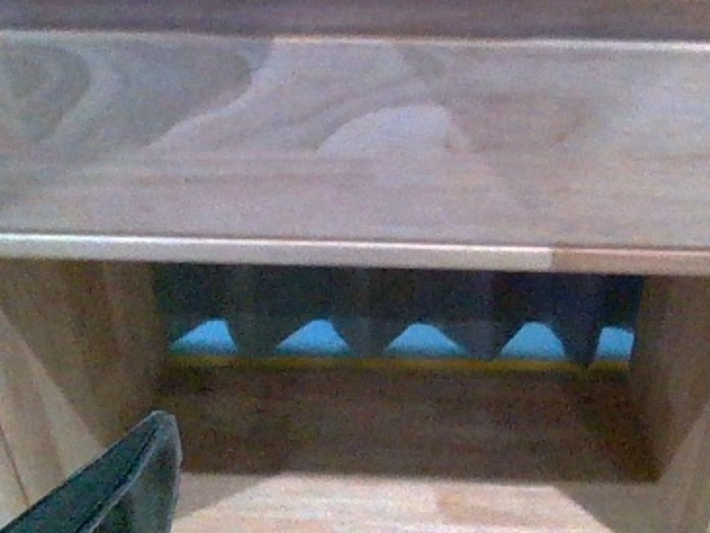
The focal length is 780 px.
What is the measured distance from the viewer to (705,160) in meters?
0.464

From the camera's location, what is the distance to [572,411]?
90.8 cm

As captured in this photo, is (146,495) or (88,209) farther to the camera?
(88,209)

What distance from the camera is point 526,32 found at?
0.429 meters

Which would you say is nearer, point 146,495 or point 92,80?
point 146,495

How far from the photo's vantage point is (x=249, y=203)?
1.703 feet

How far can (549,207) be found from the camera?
49.4 centimetres

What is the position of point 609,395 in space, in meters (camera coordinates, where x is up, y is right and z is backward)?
(-0.158, 0.312, -0.922)

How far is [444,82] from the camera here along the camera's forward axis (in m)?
0.455

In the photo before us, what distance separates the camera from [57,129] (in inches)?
19.86

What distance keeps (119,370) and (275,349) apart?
185 millimetres

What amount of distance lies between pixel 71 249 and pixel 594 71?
369 millimetres

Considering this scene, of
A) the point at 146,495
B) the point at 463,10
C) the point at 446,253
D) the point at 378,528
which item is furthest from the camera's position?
the point at 378,528

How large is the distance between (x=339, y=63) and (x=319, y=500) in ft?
1.696

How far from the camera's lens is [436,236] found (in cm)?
51.7

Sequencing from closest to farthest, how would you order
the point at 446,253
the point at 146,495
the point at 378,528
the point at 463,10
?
the point at 146,495
the point at 463,10
the point at 446,253
the point at 378,528

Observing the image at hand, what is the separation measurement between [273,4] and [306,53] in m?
0.032

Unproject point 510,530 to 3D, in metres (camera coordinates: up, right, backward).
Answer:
(-0.266, 0.157, -0.768)

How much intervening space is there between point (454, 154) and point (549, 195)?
0.223 feet

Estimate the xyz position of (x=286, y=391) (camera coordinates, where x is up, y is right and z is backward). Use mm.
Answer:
(-156, -82, -973)

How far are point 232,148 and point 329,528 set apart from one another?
1.468 ft

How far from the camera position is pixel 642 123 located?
455 mm

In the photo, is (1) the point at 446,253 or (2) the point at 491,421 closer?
(1) the point at 446,253
